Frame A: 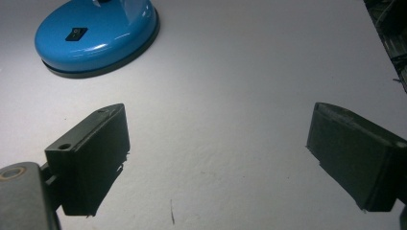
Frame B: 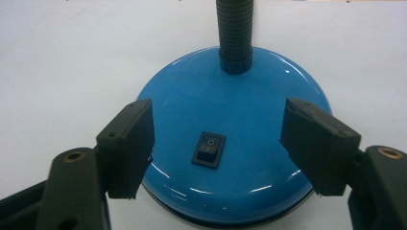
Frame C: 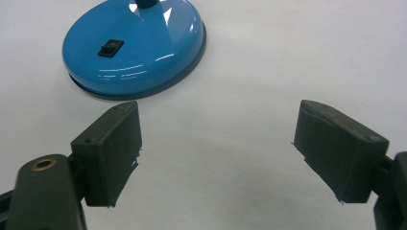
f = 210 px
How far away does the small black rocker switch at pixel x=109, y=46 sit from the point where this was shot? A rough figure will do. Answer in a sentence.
The small black rocker switch at pixel x=109, y=46 sits 182 millimetres from the camera.
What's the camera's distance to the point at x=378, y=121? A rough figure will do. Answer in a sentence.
The distance from the camera to the point at x=378, y=121 is 149 millimetres.
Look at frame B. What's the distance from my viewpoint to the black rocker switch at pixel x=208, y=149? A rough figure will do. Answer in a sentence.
From where the picture was taken, the black rocker switch at pixel x=208, y=149 is about 119 millimetres away.
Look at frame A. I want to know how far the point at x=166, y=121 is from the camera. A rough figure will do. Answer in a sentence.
Relative to the camera, the point at x=166, y=121 sits at a depth of 171 millimetres.
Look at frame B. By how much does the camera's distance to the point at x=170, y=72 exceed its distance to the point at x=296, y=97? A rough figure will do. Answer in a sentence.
The distance from the camera to the point at x=170, y=72 minus the distance to the point at x=296, y=97 comes out to 27 millimetres.
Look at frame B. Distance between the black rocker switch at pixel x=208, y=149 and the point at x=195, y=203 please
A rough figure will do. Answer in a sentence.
The estimated distance from the point at x=195, y=203 to the black rocker switch at pixel x=208, y=149 is 29 millimetres.
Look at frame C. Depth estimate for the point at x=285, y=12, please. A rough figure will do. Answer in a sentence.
The distance from the camera to the point at x=285, y=12 comes out to 228 millimetres.
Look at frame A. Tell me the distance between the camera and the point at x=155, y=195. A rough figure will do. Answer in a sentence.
The camera is separated from the point at x=155, y=195 by 138 millimetres.
